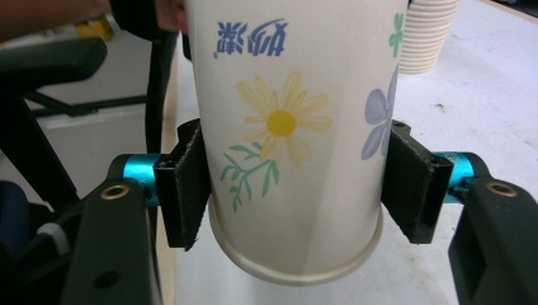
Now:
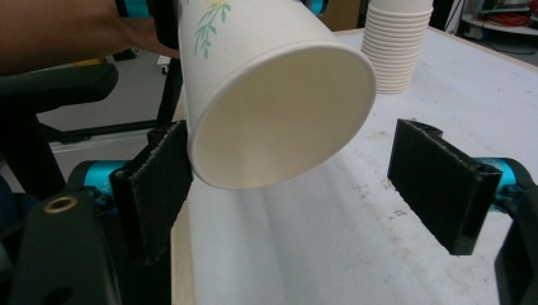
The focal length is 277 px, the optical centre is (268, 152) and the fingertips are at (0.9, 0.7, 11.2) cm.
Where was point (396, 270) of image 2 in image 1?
[413, 300]
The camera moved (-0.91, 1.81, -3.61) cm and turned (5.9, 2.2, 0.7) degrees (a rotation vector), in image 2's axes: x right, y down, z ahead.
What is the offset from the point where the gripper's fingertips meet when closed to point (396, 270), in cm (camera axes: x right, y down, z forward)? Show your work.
Match in image 1: (413, 300)
Lens distortion: small
With the camera's turn undone = (413, 300) rotated by (-5.9, -2.2, -0.7) degrees = (410, 334)
Shift in y = 334 - 270 = 64 px
Pixels from centre = 334 - 152 = 182 px
Depth = (focal length * move down - pixels from centre * move ahead) / shift = (277 * 1.81 - 182 * (-3.61)) / 64 = (501.37 - (-657.02)) / 64 = 1158.39 / 64 = 18.1 cm
Right of the camera = (x - centre x) * depth / focal length = (396 - 268) * 18.1 / 277 = 8.4 cm
Down from the camera = (y - centre y) * depth / focal length = (270 - 152) * 18.1 / 277 = 7.7 cm
Offset = (right, down, depth) - fingertips = (8.4, 7.7, 18.1) - (0.9, 0.7, 11.2) = (7.5, 7.0, 6.9) cm
Would closing now pinch that exact spot? no
